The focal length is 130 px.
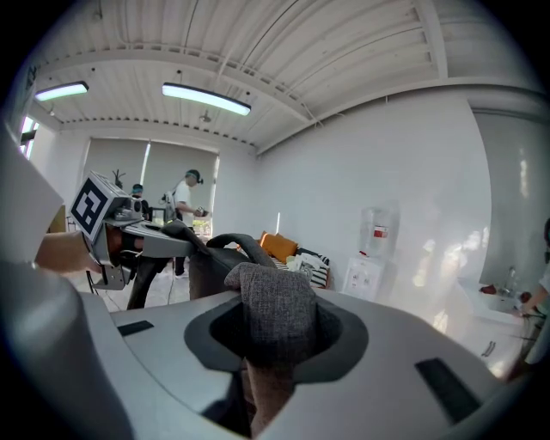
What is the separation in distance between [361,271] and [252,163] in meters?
3.185

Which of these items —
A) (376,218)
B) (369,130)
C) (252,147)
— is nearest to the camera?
(376,218)

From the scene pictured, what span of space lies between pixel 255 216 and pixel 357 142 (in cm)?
258.2

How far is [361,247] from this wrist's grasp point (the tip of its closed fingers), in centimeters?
123.6

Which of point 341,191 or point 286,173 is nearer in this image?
point 341,191

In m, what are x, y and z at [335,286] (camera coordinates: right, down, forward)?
(0.716, 0.815, 1.441)

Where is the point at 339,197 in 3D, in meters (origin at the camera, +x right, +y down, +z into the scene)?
(0.766, -0.300, 1.507)

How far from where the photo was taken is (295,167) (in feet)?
7.143

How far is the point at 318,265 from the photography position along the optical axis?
1.403 m

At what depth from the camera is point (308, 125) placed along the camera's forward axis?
5.870 ft

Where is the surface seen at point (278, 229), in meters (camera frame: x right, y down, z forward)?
(0.013, 0.162, 2.426)

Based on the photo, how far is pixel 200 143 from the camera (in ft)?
7.669

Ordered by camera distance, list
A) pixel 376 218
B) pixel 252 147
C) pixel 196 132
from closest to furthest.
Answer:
pixel 376 218, pixel 196 132, pixel 252 147

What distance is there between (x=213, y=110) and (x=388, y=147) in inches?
102.26

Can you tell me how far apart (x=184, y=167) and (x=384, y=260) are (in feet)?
12.124

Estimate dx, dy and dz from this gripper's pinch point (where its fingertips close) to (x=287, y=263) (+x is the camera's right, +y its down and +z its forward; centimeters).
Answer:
(13.2, 51.5, 158.9)

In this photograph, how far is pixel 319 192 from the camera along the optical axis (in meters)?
1.761

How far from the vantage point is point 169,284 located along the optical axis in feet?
4.555

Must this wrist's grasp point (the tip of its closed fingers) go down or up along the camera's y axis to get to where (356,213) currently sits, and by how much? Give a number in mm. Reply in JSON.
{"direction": "up", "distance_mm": 141}

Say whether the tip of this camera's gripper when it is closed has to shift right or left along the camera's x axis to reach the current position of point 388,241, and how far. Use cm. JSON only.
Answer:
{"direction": "right", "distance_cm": 108.8}

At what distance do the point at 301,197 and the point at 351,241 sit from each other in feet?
3.375

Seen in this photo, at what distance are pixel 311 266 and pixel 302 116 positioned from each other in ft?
6.745

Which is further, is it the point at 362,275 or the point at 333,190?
the point at 333,190

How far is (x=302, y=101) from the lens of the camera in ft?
4.768

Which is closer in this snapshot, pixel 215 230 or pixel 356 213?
pixel 356 213

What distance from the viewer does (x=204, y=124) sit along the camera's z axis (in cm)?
201.9

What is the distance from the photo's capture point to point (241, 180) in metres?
2.996
